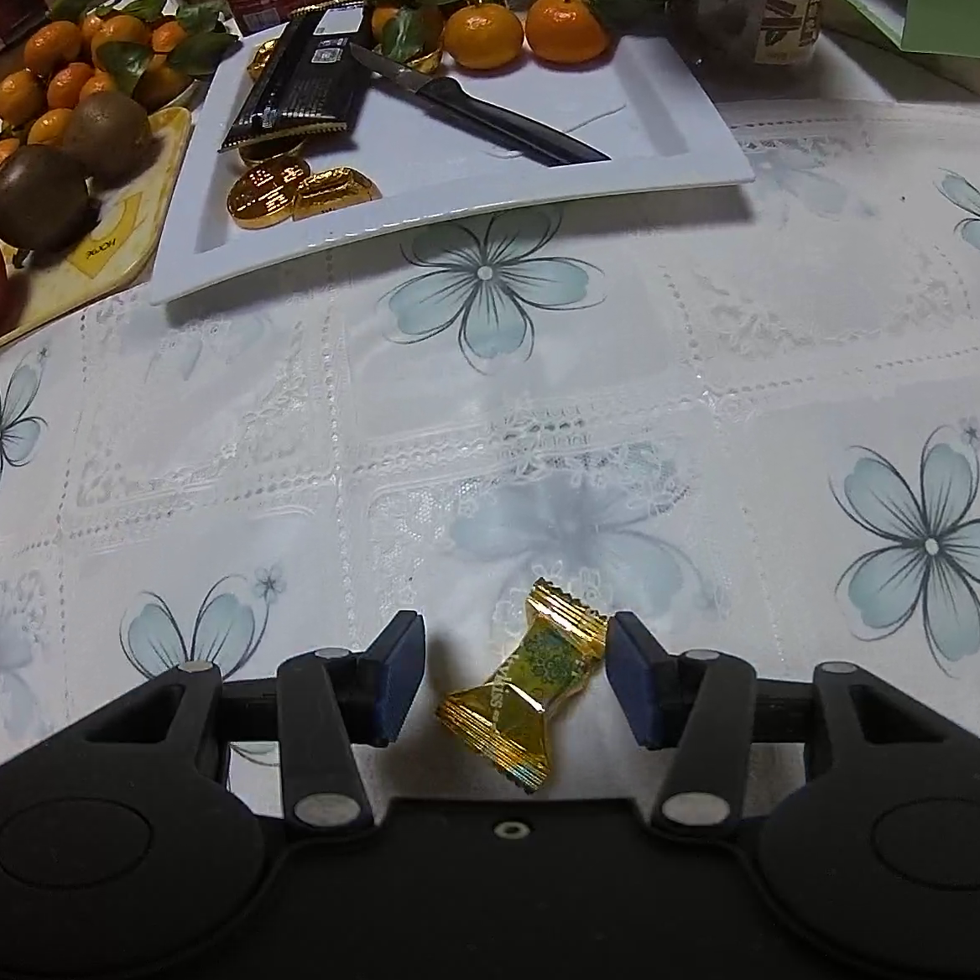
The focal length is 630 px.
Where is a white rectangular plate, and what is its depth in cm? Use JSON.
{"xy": [636, 105], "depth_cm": 24.5}
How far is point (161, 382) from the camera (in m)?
0.22
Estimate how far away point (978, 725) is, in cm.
15.0
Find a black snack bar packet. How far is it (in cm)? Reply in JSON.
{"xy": [310, 86], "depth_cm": 25.0}
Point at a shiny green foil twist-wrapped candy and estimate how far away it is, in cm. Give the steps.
Position in the image: (501, 718)
Edge pixels: (482, 755), (595, 612)
Size in the image = √((595 - 482)² + (755 - 612)²) = 182 px
Real size ≈ 5.1 cm
Distance = focal length · real size / size in the image = 630 · 5.1 / 182 = 17.7 cm
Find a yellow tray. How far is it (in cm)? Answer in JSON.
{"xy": [114, 252], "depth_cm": 25.6}
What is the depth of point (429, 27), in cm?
25.2
